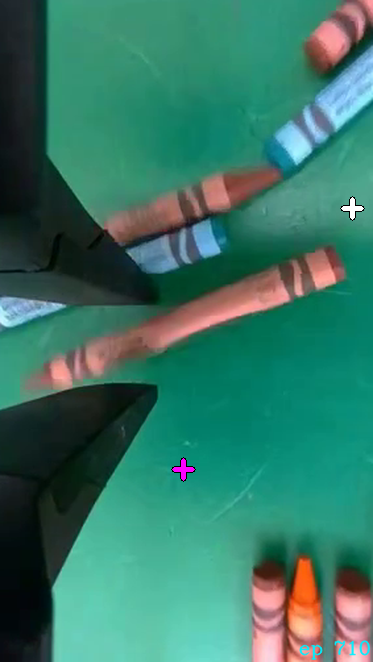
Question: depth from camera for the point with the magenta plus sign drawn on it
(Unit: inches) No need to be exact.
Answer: 5 in.

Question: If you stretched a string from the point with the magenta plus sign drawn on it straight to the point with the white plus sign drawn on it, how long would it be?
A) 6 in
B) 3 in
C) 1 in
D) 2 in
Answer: B) 3 in

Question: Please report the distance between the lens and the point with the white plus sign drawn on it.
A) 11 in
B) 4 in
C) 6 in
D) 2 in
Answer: B) 4 in

